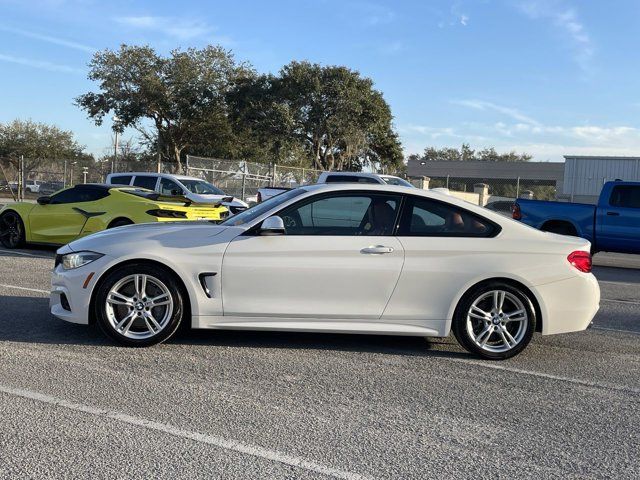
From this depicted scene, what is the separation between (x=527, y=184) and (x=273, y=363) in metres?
53.0

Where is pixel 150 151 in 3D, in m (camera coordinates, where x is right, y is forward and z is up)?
(-11.61, 45.34, 6.06)

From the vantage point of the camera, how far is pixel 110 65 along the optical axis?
40.8 meters

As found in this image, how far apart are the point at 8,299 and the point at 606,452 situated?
6518mm

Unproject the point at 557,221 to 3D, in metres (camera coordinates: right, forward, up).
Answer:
(5.20, 14.49, 0.40)

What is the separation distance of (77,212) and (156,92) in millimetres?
30247

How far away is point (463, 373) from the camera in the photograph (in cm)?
541

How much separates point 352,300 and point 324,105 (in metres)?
36.3

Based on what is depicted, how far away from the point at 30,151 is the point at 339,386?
5880 cm

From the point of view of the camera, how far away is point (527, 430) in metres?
4.20

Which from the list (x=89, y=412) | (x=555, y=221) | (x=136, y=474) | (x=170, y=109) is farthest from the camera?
(x=170, y=109)

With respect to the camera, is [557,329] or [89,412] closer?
[89,412]

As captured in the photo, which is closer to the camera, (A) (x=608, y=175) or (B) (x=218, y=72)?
(A) (x=608, y=175)

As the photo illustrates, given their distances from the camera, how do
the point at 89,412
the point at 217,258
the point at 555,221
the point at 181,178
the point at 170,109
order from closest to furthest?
the point at 89,412
the point at 217,258
the point at 555,221
the point at 181,178
the point at 170,109

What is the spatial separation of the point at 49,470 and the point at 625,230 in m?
13.2

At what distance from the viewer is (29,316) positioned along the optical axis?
22.4 ft

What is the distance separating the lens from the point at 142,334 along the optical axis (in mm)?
5742

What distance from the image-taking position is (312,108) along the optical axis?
41.4 metres

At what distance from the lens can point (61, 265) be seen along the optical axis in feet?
19.6

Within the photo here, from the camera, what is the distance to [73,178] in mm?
31016

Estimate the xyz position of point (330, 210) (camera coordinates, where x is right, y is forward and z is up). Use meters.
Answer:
(0.09, 5.87, 0.26)

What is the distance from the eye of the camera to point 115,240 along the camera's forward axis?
228 inches

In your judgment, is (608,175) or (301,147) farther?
(301,147)
